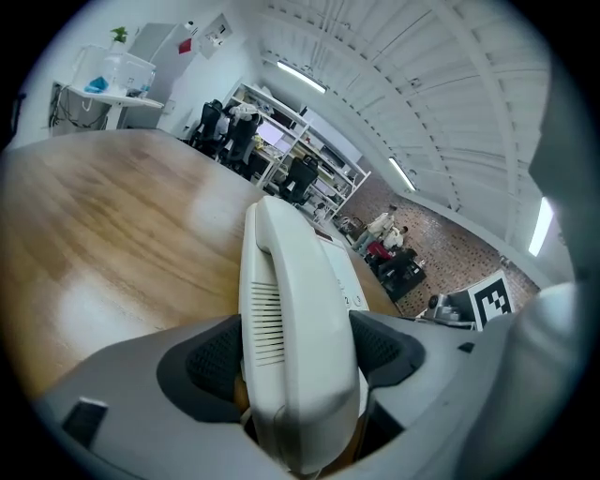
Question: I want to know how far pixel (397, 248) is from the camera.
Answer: 11 ft, roughly.

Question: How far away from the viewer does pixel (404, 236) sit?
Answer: Depth: 11 ft.

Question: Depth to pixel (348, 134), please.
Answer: Depth: 10 ft.

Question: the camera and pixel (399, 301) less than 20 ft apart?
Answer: Yes.

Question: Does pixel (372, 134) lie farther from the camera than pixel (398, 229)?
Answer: No.

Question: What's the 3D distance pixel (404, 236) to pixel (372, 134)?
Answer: Around 9 ft, point to point.

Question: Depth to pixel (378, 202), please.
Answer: Maybe 16 ft.

